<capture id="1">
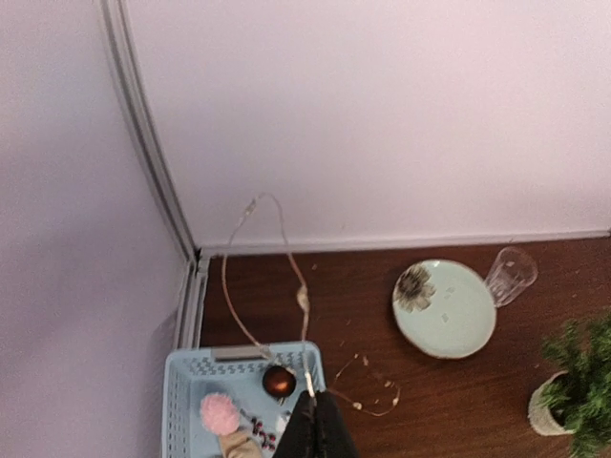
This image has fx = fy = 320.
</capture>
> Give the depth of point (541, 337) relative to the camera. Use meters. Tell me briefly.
I'd estimate 0.490 meters.
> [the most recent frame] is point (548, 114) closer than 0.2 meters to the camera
No
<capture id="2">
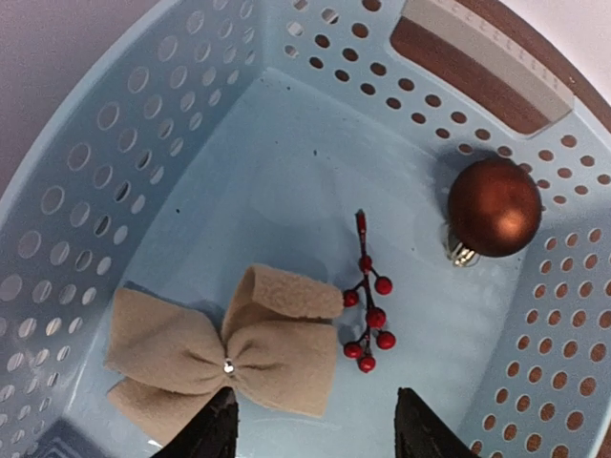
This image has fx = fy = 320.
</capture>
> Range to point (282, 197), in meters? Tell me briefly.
Roughly 0.152 meters from the viewpoint.
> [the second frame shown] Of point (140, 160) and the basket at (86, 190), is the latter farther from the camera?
No
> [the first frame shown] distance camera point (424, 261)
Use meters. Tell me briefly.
It's 0.611 meters away.
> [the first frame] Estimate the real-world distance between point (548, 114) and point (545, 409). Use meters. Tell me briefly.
Just about 0.494 meters.
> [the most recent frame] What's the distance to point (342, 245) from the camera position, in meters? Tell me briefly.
0.152 meters, roughly.
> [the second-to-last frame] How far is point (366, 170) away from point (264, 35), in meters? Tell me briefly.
Around 0.273 meters.
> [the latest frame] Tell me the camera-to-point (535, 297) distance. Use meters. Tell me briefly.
Point (535, 297) sits about 0.144 meters away.
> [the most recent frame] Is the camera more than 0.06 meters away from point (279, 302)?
Yes
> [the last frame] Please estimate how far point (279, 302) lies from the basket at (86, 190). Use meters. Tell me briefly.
Close to 0.083 meters.
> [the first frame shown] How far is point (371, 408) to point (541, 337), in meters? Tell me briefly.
It comes to 0.359 meters.
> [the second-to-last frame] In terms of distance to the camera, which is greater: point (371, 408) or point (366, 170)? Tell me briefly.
Point (366, 170) is further.
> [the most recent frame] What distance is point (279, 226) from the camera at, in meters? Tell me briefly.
It's 0.150 meters away.
